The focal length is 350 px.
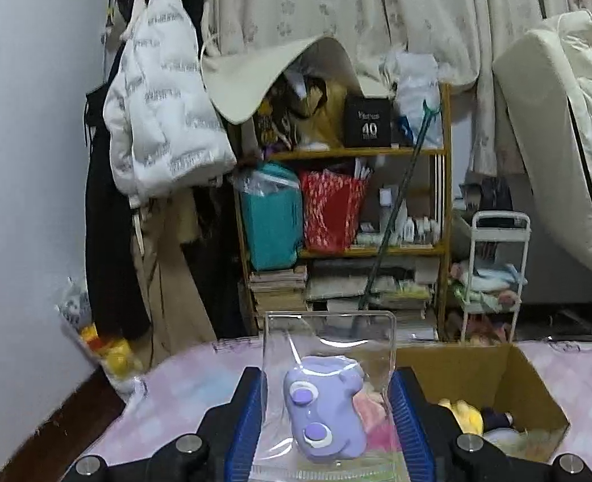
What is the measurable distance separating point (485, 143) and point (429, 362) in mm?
1032

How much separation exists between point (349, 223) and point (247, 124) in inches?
17.72

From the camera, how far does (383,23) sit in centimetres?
116.0

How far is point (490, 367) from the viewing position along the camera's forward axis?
0.340m

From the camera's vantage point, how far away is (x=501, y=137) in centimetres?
108.4

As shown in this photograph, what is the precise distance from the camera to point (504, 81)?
3.132 feet

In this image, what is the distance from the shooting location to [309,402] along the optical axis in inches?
4.13

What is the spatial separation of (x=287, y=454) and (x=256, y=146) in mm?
1048

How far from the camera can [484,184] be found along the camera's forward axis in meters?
0.959

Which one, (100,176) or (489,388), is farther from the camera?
(100,176)

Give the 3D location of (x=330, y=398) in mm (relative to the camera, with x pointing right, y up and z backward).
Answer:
(11, -51, -105)

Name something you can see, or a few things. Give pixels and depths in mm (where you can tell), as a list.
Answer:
- open cardboard box (521, 382): 299 mm
- clear plastic pack (328, 411)

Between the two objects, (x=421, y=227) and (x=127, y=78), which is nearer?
(x=127, y=78)

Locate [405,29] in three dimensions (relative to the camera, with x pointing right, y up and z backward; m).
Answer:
(0.383, 0.812, -1.108)

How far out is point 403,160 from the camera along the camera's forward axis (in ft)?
4.231

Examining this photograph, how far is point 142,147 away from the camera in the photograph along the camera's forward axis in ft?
2.577

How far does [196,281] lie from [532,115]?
47.93 inches

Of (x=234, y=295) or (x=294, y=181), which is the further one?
(x=234, y=295)
